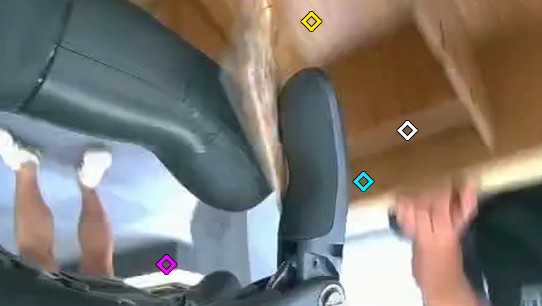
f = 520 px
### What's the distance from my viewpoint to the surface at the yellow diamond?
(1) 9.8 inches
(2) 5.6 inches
1

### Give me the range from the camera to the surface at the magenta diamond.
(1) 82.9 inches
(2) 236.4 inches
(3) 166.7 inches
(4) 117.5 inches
4

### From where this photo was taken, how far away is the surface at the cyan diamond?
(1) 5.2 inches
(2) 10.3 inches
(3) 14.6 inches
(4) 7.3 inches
2

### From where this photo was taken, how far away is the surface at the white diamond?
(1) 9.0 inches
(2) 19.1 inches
1

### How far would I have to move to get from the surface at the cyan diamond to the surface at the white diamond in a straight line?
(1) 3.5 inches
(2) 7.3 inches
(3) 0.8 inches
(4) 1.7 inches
4

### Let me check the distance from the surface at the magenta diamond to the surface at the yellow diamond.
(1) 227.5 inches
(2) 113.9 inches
2

